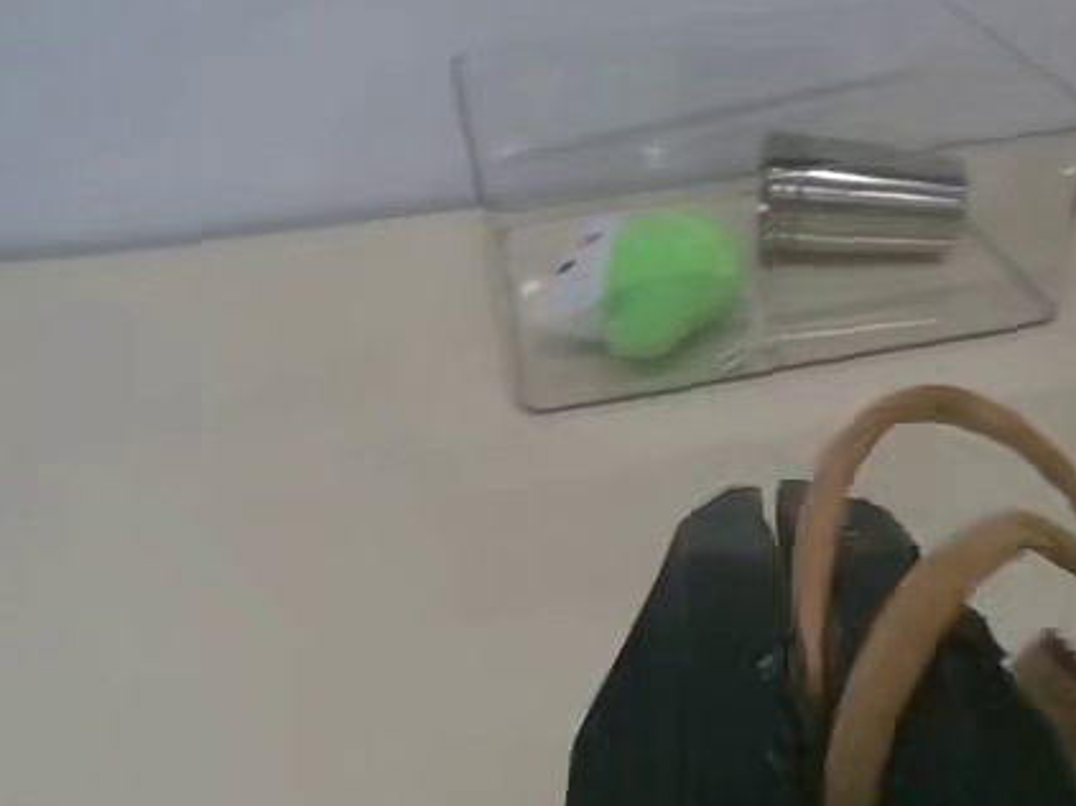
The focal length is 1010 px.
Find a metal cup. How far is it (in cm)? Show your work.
Position in the image: (835, 195)
Edge pixels: (761, 197), (965, 197)
Size in the image = 965 - 761 = 204 px
Physical size: about 9.3 cm
Distance = focal length * physical size / size in the image = 1010 * 9.3 / 204 = 46.0 cm
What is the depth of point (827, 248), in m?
0.468
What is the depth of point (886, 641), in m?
0.063
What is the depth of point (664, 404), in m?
0.405
